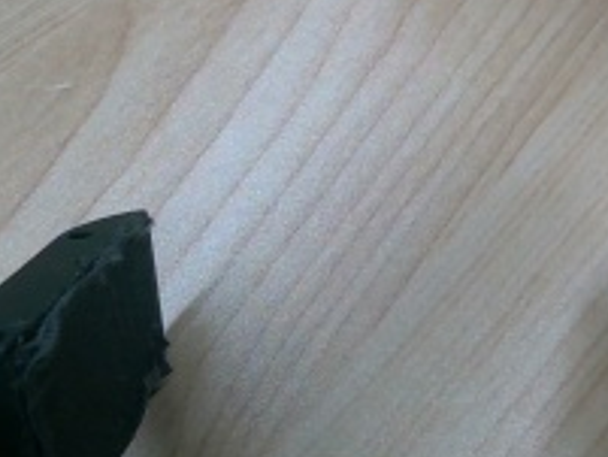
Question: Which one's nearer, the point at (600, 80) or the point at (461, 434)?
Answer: the point at (461, 434)

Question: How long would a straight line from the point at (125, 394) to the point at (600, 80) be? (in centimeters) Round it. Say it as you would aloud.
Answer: ten centimetres

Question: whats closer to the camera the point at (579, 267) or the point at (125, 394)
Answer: the point at (125, 394)

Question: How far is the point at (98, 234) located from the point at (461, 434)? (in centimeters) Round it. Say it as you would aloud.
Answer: six centimetres

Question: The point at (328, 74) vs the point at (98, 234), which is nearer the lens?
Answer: the point at (98, 234)

